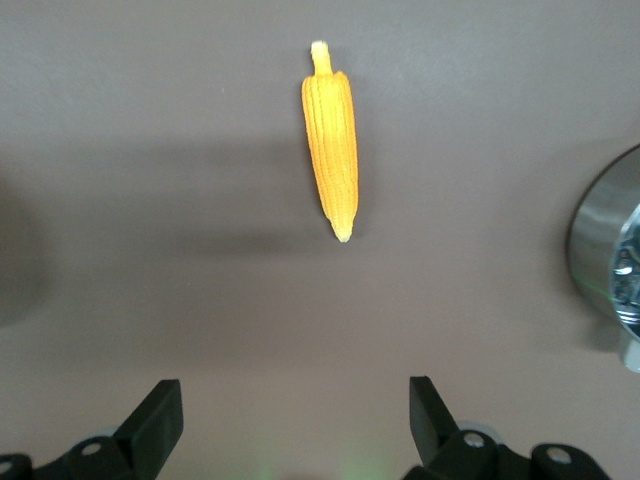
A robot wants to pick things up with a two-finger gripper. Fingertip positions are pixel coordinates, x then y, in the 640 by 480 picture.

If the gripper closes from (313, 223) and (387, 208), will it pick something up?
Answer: No

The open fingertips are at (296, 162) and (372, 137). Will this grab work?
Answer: Yes

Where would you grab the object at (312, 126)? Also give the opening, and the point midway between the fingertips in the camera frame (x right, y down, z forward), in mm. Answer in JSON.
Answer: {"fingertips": [[302, 153], [366, 143]], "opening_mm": 69, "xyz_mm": [12, -99, 412]}

